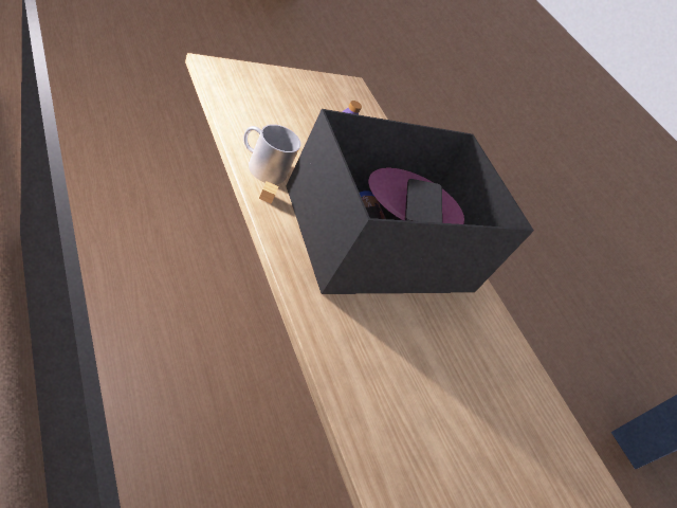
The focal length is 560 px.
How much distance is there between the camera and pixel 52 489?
1194mm

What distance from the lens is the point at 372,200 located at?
1261 mm

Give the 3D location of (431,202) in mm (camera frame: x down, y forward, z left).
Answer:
(-107, 1172, -194)

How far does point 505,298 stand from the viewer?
250.9 cm

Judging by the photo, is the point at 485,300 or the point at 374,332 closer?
the point at 374,332

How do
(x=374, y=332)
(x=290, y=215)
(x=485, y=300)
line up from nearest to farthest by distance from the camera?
(x=374, y=332)
(x=290, y=215)
(x=485, y=300)

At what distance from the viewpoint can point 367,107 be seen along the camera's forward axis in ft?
5.402

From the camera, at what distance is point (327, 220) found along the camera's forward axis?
1.090 meters

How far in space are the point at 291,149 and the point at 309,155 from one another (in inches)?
4.51

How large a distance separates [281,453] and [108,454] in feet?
3.376

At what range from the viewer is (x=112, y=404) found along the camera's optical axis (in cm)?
153.0

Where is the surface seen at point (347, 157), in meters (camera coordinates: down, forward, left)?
(-0.216, 1.250, -0.020)

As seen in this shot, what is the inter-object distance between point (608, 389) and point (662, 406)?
34.4cm

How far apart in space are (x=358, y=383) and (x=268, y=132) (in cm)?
59.0

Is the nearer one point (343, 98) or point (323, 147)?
point (323, 147)

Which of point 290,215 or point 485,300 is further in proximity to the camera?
point 485,300

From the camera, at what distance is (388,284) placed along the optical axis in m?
1.151

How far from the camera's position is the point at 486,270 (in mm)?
1227

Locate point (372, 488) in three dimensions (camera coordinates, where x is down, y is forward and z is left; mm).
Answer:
(371, 888, -54)

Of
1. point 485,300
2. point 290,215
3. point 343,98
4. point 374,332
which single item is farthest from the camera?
point 343,98

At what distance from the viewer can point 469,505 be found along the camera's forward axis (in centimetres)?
93.7

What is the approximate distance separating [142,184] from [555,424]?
1623 millimetres

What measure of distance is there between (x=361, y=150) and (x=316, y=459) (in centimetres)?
94.5
